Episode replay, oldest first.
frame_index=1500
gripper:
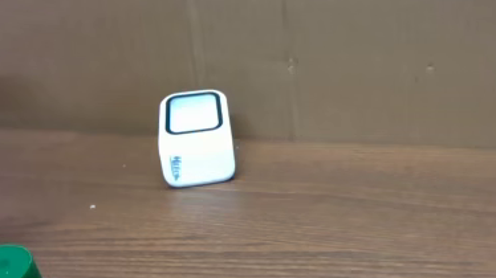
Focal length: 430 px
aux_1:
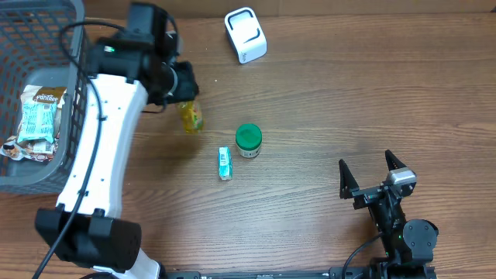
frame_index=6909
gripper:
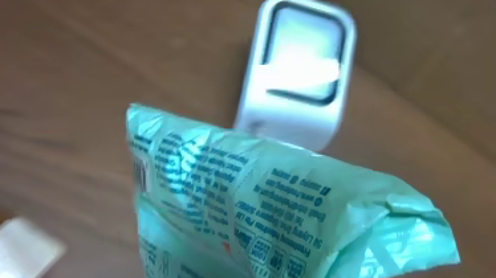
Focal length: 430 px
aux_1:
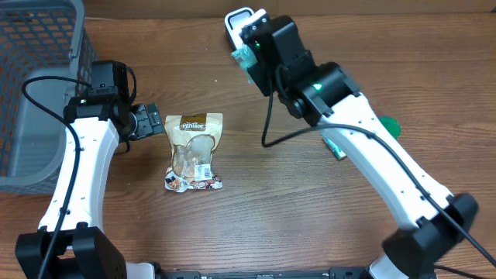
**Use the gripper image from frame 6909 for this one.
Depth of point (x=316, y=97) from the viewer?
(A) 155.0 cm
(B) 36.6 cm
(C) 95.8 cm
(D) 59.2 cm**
B

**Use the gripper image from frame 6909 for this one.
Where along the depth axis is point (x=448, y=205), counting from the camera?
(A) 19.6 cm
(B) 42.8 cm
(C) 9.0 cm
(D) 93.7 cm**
B

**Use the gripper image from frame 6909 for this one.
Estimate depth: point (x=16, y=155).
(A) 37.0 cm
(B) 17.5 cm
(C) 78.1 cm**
A

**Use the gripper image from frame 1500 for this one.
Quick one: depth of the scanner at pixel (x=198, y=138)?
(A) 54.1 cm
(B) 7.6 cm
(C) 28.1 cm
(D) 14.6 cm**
A

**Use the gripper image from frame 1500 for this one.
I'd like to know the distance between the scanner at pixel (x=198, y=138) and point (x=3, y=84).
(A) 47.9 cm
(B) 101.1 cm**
A

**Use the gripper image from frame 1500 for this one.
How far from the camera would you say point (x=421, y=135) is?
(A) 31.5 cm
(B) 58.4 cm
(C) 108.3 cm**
B

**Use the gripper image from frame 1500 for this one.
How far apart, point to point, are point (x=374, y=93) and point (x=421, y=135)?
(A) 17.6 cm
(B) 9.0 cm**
B

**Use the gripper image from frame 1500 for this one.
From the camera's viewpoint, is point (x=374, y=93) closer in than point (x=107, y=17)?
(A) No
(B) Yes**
B

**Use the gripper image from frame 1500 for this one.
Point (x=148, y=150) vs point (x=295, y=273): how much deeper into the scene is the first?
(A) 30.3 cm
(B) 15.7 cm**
A

